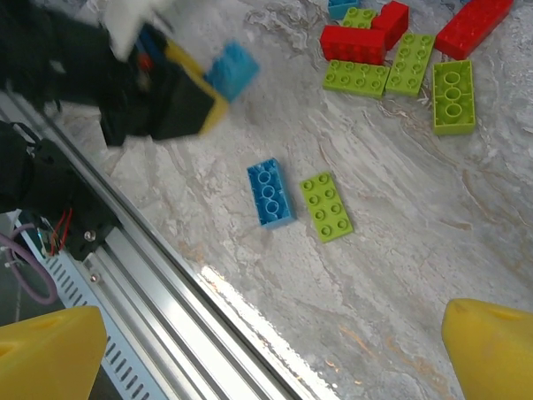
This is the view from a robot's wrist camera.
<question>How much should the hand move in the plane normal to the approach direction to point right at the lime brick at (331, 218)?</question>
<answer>right 5.7cm, down 9.1cm</answer>
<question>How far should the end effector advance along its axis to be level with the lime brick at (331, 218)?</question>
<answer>21.0cm</answer>
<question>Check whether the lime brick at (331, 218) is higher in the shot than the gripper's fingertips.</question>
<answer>yes</answer>
